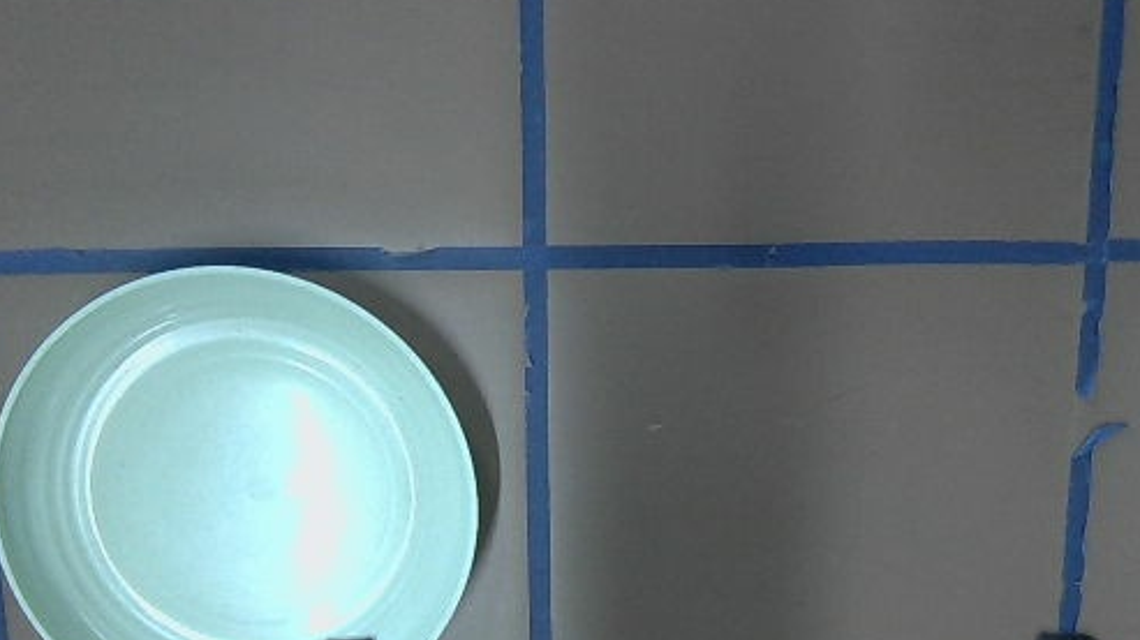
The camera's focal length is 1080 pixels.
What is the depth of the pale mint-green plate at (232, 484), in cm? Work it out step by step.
Physical span ~ 19.8 cm
Edge pixels: (8, 575), (454, 413)
Span in pixels = sqrt((454 - 8)**2 + (575 - 413)**2) = 475 px
Depth = focal length * physical span / span in pixels = 1080 * 19.8 / 475 = 45.0 cm
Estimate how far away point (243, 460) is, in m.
0.464
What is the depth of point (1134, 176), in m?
0.462
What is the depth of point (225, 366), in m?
0.457
